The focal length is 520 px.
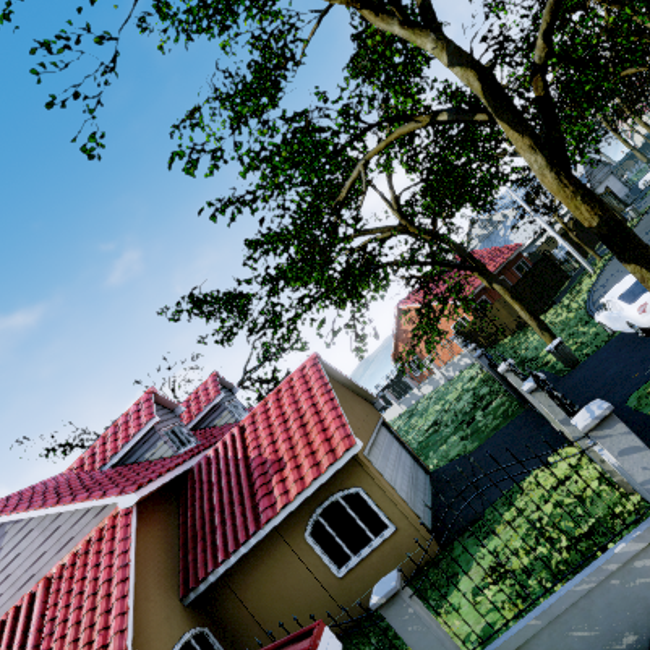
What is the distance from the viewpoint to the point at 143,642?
12.1m

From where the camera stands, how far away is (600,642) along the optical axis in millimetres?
6111

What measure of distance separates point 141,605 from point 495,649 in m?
9.56

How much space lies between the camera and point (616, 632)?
6074mm

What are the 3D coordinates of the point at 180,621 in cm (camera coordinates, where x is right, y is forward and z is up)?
(-363, 1335, -744)

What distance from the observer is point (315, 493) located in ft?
44.7

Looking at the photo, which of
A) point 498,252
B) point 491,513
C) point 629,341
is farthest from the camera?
point 498,252

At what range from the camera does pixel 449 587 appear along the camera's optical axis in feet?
36.4

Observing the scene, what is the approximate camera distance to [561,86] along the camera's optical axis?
1133 cm

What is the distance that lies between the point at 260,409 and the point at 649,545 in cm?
1217

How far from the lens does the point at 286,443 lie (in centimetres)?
1468

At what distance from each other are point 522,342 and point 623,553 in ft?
83.5

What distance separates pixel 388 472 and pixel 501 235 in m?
47.5

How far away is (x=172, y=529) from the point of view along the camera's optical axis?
15.6m

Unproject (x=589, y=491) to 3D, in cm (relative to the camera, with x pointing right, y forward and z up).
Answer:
(497, 988, -313)

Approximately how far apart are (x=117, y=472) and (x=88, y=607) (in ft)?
17.6

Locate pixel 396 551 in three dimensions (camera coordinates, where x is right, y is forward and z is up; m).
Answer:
(1.79, 13.24, -5.67)

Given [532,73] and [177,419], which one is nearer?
[532,73]

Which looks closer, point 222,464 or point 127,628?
point 127,628

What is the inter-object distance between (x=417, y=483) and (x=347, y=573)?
398cm

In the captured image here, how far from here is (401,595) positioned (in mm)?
6428

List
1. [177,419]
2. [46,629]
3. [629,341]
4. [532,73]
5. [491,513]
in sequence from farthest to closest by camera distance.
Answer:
[177,419] > [629,341] > [46,629] > [491,513] > [532,73]

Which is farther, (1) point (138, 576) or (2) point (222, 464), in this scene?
(2) point (222, 464)
